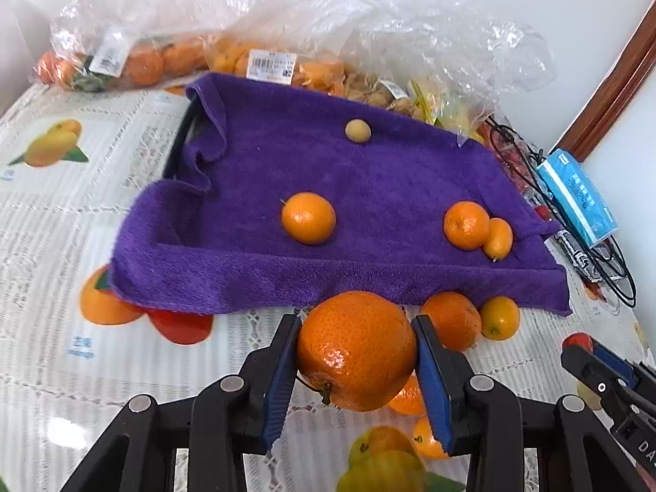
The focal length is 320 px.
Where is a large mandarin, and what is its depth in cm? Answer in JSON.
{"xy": [356, 359], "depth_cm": 9.1}
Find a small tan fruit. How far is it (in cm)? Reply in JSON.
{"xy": [359, 130], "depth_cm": 30.3}
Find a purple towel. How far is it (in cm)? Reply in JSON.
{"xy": [361, 173], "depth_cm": 28.3}
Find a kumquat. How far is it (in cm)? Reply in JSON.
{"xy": [498, 237], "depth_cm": 26.5}
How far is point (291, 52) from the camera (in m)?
0.304
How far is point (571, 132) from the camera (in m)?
0.580
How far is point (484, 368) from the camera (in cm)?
20.4
